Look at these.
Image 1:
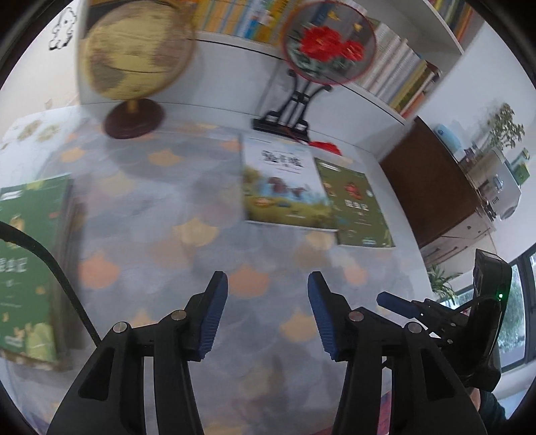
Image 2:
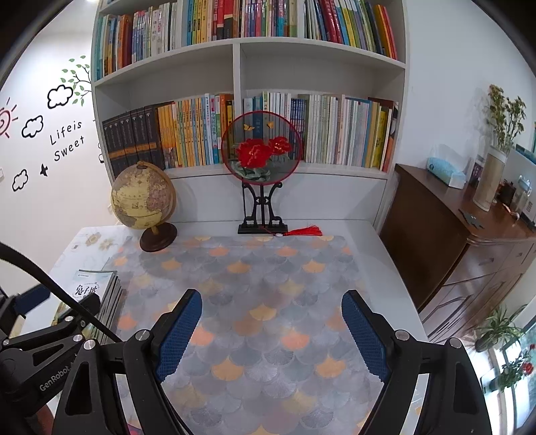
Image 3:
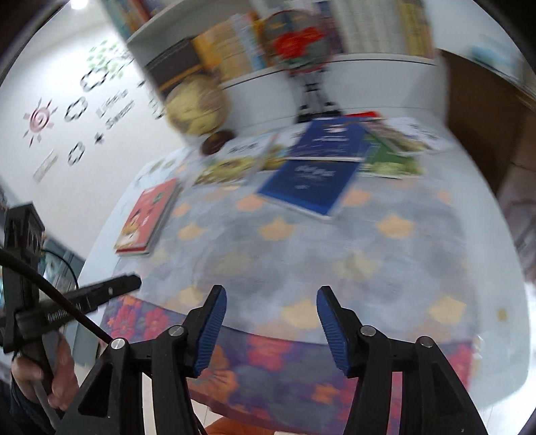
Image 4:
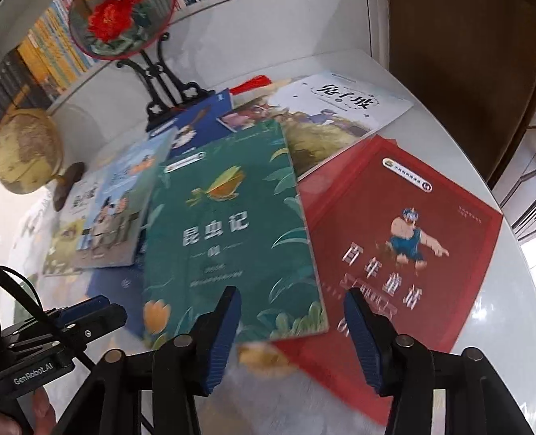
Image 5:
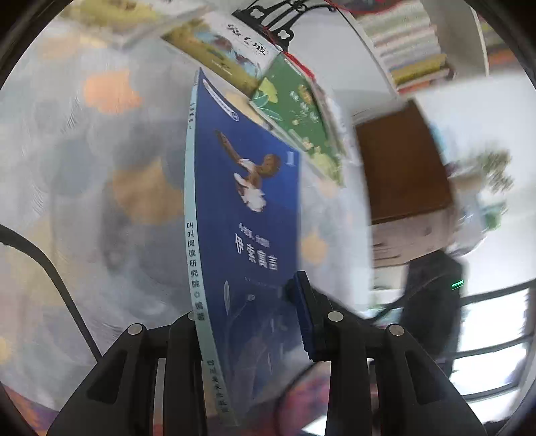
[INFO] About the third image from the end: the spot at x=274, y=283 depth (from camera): 27.6 centimetres.
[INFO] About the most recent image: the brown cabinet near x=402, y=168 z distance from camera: 46.3 centimetres.
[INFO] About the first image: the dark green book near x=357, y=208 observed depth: 40.9 centimetres.
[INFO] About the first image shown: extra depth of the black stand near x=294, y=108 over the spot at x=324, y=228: 7.9 centimetres.
